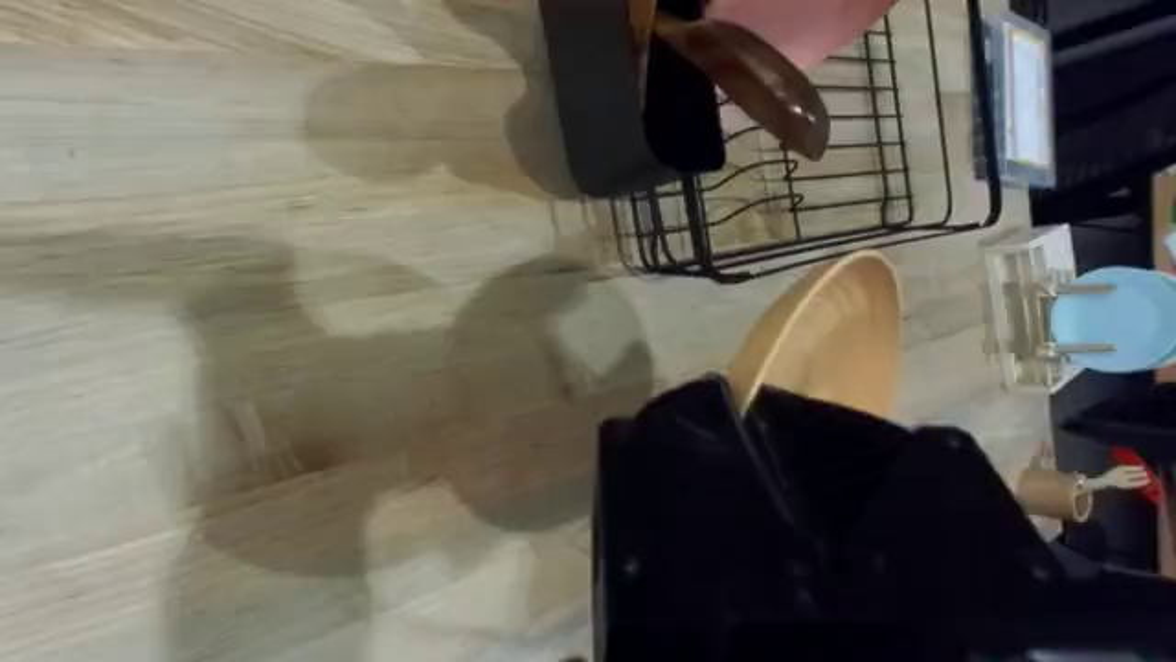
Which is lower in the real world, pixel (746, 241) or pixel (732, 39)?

pixel (746, 241)

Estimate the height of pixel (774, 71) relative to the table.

8.9 inches

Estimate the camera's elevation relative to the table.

15.6 inches

